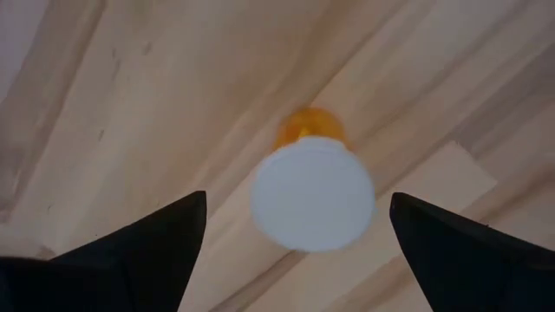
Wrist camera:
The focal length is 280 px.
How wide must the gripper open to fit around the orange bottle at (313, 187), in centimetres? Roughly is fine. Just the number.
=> 4
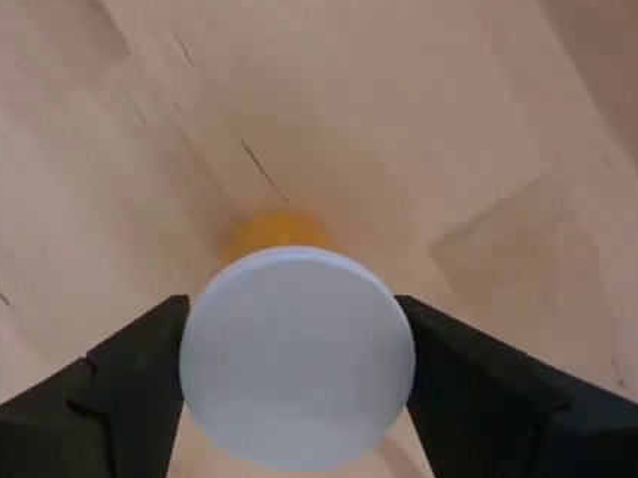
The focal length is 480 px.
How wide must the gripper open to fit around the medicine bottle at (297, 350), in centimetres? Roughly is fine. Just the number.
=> 4
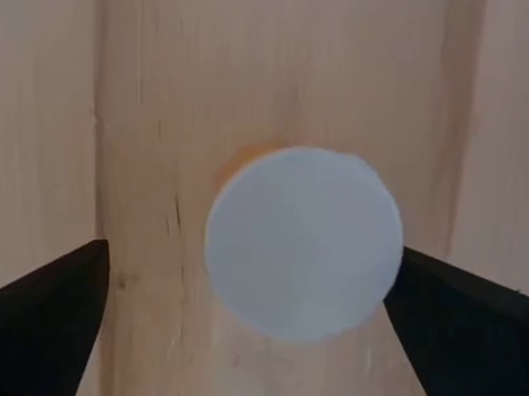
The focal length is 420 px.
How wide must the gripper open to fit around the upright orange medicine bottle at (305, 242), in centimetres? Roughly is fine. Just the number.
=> 4
